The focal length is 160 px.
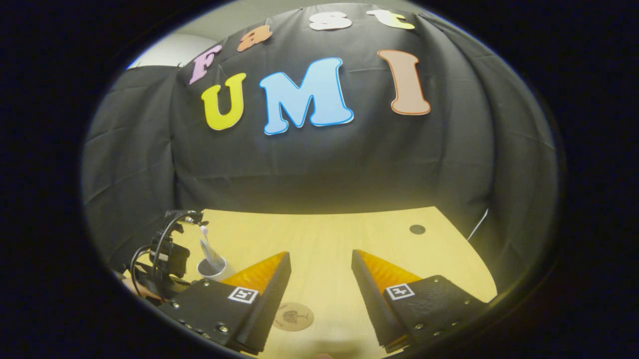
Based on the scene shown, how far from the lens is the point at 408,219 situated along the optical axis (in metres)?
0.491

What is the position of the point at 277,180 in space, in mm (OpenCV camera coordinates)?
(-183, -16, 667)

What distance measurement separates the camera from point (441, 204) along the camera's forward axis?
503 mm

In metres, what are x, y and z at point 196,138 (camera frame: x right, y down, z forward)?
(-0.728, -0.303, 0.702)

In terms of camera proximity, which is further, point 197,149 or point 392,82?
point 197,149

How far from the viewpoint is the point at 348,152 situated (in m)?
0.528

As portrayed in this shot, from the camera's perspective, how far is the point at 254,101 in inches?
22.69

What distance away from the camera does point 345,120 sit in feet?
1.575

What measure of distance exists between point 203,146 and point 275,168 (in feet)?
1.660

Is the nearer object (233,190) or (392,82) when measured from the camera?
(392,82)

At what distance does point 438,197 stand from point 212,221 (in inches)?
38.86

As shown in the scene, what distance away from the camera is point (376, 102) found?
1.397 ft

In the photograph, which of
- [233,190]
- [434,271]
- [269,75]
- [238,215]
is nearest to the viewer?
[434,271]

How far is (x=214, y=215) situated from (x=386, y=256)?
78.9 cm

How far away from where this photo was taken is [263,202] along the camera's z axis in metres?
0.730

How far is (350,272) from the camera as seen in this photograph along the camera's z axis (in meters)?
0.314

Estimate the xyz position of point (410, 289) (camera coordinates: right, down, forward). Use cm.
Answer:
(5.2, 6.9, 6.2)

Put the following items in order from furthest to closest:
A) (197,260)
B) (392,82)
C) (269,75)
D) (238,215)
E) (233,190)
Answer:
(233,190) > (238,215) > (269,75) > (392,82) > (197,260)

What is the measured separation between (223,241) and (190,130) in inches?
30.93

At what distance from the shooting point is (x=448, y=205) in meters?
0.487

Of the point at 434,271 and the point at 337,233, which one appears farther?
the point at 337,233

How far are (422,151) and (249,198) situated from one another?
0.790 meters

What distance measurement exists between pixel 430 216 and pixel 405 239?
18.4cm
